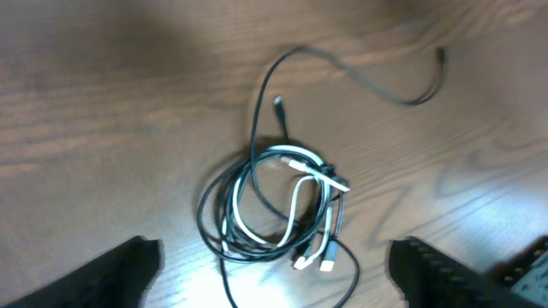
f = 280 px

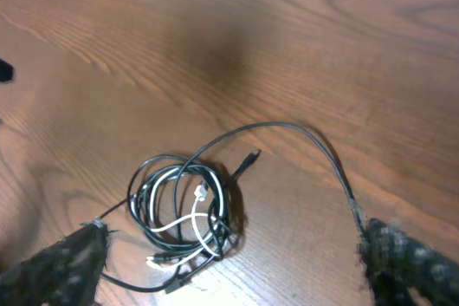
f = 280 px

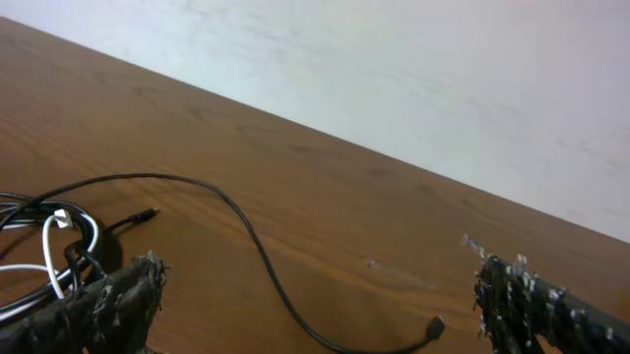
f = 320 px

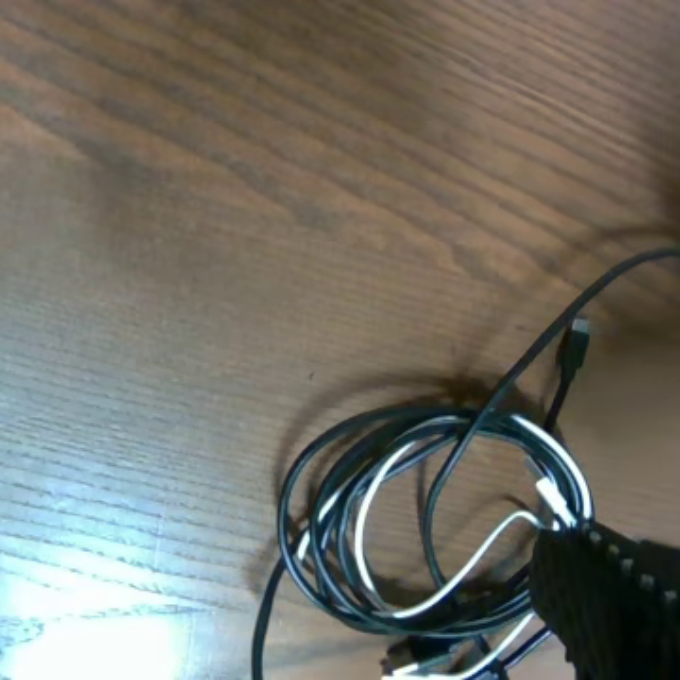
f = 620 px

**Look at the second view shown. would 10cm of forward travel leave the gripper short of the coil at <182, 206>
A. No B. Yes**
B. Yes

